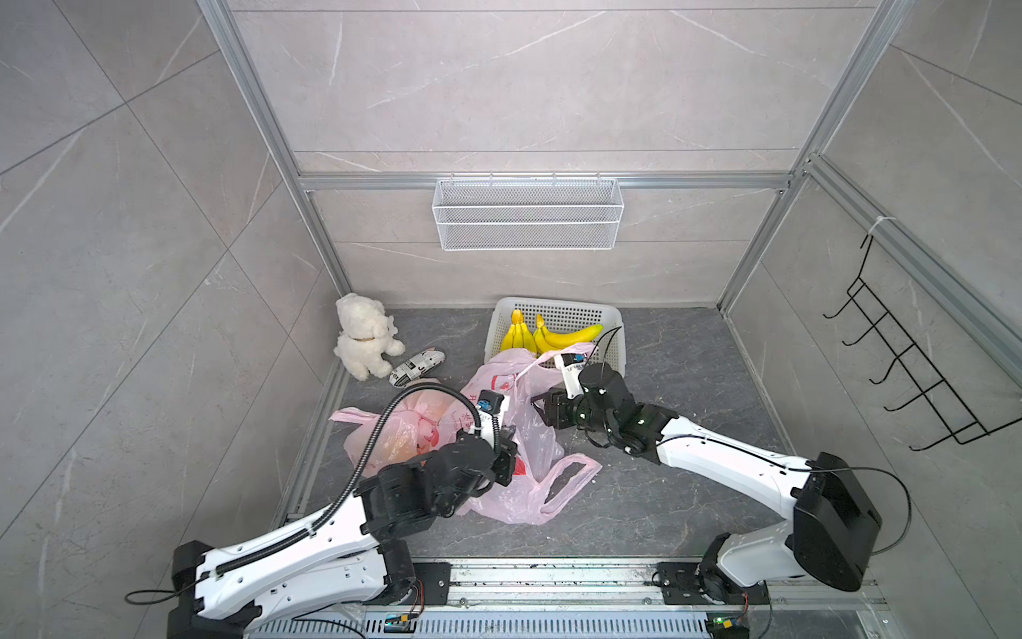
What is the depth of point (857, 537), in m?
0.440
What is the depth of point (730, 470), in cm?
49.7
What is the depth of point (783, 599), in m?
0.735
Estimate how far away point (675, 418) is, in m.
0.586
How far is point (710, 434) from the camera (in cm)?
54.0
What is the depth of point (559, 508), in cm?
76.0
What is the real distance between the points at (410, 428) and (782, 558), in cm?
64.5
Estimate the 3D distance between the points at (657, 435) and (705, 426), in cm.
48.3
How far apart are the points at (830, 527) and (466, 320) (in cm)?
96.2
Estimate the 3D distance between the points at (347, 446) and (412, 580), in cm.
32.5
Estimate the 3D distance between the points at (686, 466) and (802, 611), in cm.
46.3
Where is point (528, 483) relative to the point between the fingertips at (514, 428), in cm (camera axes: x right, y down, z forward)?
2.6, 11.0, 3.1
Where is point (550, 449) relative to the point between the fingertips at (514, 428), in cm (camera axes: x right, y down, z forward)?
7.2, 6.2, 8.9
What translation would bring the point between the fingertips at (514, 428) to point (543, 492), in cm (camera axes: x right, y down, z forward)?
5.3, 12.1, 2.0
